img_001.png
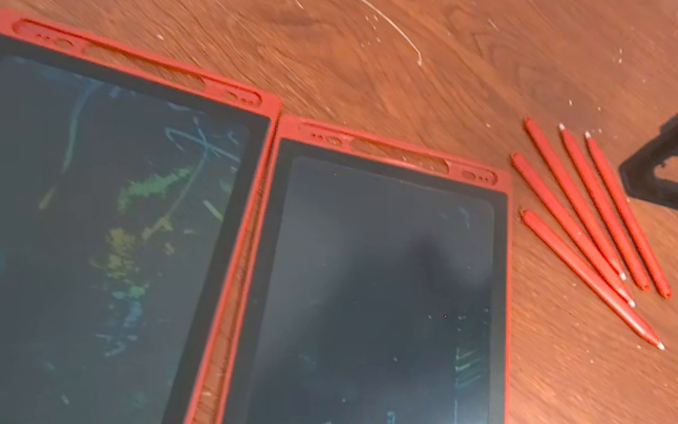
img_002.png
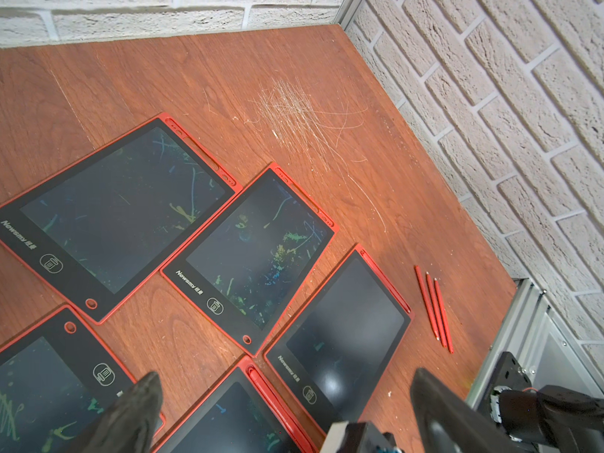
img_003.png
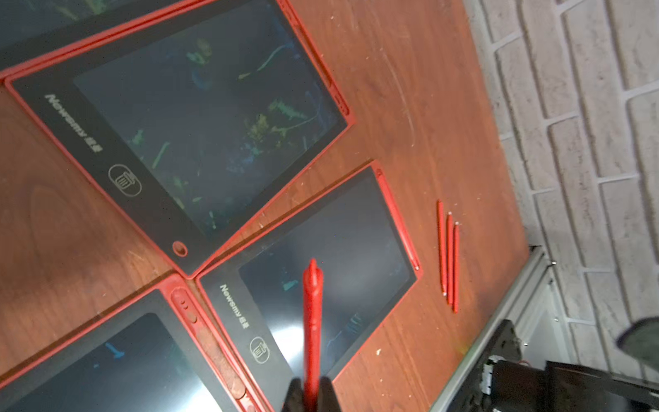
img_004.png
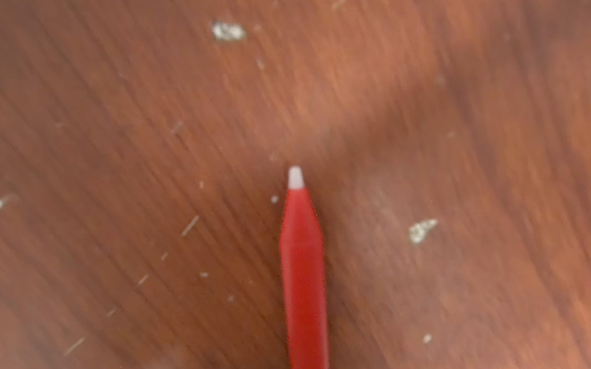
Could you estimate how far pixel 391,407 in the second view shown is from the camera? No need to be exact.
Approx. 34 cm.
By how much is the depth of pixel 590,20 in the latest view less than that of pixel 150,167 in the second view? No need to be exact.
23 cm.
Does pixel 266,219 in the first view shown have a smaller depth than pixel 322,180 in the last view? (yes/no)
No.
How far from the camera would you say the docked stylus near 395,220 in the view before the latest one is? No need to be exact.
Approx. 32 cm.
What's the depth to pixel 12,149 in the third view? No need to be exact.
Approx. 14 cm.
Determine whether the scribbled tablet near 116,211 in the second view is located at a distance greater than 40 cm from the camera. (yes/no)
No.
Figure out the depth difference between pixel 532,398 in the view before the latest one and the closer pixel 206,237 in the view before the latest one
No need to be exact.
Approx. 13 cm.
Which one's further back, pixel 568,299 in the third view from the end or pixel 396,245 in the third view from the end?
Pixel 568,299 in the third view from the end.
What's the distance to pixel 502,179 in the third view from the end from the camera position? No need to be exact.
Approx. 55 cm.
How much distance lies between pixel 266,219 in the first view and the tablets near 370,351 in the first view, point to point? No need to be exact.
Approx. 8 cm.
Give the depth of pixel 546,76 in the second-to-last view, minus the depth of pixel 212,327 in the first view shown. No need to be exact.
23 cm.
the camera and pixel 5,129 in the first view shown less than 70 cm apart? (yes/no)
Yes.
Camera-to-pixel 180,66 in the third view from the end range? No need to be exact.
Approx. 38 cm.
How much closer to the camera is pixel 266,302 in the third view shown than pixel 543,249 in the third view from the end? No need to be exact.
34 cm.
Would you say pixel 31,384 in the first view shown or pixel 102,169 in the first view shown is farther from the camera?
Pixel 102,169 in the first view shown.
